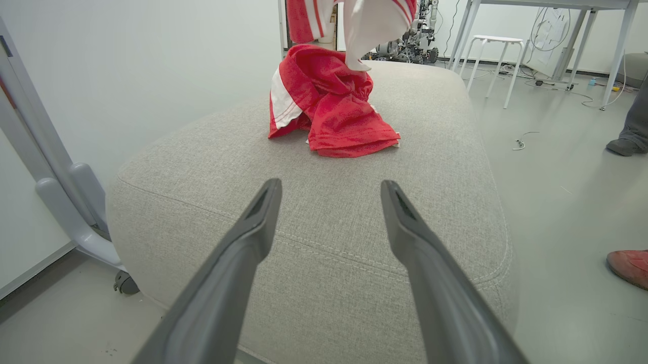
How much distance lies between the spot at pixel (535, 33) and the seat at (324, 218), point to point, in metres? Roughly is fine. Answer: 3.41 metres
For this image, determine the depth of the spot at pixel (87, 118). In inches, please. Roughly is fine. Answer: 21 inches
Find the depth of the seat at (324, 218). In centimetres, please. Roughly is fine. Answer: 24 centimetres
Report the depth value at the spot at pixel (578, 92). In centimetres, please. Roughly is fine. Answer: 212 centimetres
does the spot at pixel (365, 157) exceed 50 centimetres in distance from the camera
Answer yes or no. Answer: No
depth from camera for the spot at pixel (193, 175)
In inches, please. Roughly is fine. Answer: 12 inches
